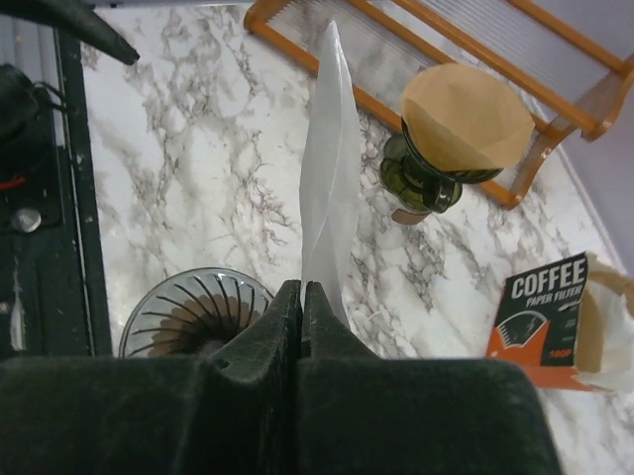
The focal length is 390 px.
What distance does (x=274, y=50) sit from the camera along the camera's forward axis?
60.7cm

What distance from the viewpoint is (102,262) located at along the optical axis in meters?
0.452

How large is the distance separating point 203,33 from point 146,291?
0.406 metres

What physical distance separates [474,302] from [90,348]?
1.548 ft

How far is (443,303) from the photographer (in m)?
0.514

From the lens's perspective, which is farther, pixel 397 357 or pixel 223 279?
pixel 397 357

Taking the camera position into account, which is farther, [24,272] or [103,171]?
[103,171]

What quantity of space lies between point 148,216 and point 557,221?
59.4 centimetres

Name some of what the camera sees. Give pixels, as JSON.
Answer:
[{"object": "ribbed glass dripper", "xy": [193, 312]}, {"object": "white paper coffee filter", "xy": [332, 147]}]

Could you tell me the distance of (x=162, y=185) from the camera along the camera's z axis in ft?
1.630

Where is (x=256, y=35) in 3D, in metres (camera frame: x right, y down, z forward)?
(-0.101, -0.325, 0.610)

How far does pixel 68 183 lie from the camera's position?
475mm

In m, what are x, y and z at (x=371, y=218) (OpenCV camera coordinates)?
(0.072, -0.031, 0.538)

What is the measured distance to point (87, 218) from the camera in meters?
0.466

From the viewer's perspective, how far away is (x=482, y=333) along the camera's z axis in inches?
20.08

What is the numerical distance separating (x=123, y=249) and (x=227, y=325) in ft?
0.735

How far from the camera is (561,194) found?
2.033 ft

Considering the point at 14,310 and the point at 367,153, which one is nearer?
the point at 14,310
